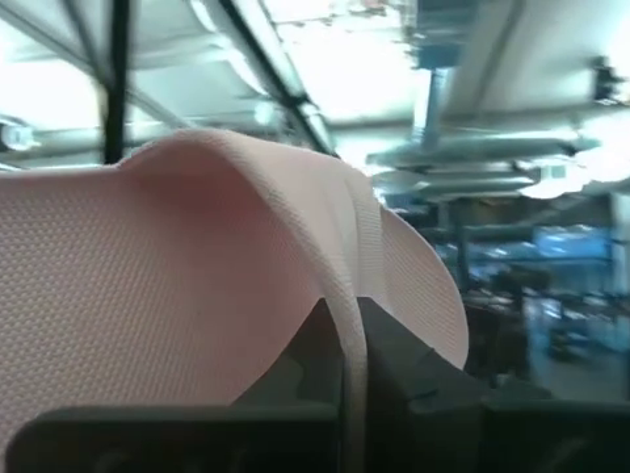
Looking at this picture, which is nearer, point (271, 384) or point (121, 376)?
point (271, 384)

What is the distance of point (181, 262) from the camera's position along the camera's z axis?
0.438ft

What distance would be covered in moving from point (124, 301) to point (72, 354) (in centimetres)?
1.9

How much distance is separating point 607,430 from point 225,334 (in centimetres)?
11.4

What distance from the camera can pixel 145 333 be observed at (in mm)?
125

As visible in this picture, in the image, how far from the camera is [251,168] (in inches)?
3.58

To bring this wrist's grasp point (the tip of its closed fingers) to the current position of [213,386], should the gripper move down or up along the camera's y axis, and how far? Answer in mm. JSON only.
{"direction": "down", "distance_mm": 28}

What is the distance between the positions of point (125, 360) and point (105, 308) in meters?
0.02

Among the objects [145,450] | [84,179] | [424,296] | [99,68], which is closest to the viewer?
[145,450]

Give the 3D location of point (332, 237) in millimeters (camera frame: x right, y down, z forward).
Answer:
(4, 0, 99)

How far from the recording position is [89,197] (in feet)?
0.40

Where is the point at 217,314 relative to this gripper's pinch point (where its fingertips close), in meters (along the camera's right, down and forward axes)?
(-0.040, 0.006, 0.027)

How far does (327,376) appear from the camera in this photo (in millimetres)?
66

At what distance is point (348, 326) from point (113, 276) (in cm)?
7.7

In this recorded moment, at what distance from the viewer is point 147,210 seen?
12.9 cm

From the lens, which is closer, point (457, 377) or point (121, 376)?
point (457, 377)

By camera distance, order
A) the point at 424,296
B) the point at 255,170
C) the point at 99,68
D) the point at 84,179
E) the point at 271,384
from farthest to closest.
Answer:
1. the point at 99,68
2. the point at 424,296
3. the point at 84,179
4. the point at 255,170
5. the point at 271,384

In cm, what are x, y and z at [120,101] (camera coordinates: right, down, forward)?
(-31.3, -21.6, 67.3)

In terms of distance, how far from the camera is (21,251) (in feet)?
0.37

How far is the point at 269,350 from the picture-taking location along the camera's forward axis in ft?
0.44

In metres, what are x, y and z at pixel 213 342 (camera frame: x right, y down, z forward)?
(-0.033, 0.034, 0.135)

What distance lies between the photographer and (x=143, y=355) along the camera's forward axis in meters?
0.12

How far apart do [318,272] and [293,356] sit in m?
0.02

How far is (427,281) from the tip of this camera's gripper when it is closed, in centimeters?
6.6

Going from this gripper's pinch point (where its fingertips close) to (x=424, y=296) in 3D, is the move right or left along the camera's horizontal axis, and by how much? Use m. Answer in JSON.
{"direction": "right", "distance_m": 0.033}

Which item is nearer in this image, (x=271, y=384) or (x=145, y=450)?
(x=145, y=450)

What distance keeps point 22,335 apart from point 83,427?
9.8cm
